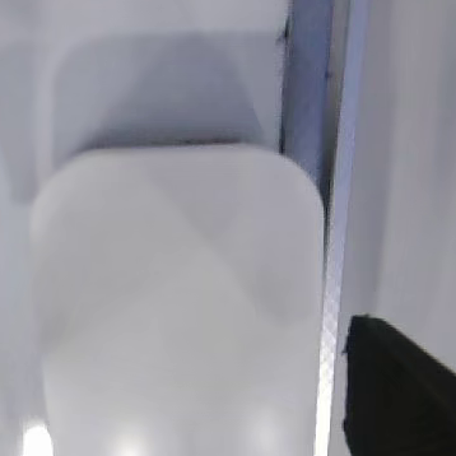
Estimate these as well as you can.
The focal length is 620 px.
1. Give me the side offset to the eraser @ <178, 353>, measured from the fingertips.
0.002 metres right.
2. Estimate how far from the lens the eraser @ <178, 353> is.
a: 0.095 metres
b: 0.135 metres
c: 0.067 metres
b
